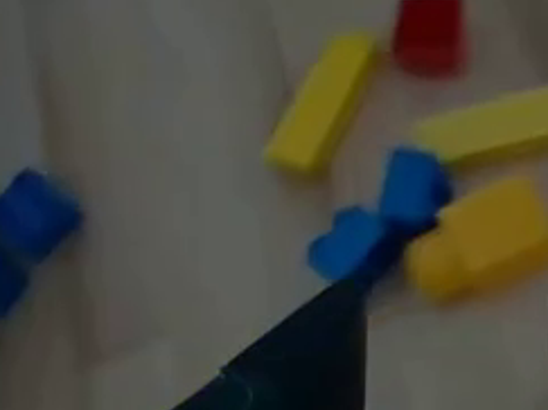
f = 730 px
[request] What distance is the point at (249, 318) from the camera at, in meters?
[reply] 0.337 m
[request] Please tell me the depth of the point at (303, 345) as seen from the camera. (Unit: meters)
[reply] 0.083 m
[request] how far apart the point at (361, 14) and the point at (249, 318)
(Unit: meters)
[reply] 0.166 m
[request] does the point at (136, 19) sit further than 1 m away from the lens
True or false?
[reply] false
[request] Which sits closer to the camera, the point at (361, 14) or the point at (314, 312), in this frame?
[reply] the point at (314, 312)
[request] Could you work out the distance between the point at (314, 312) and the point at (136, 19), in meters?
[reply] 0.367 m
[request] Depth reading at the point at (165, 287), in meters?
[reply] 0.358 m
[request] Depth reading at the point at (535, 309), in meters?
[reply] 0.292 m
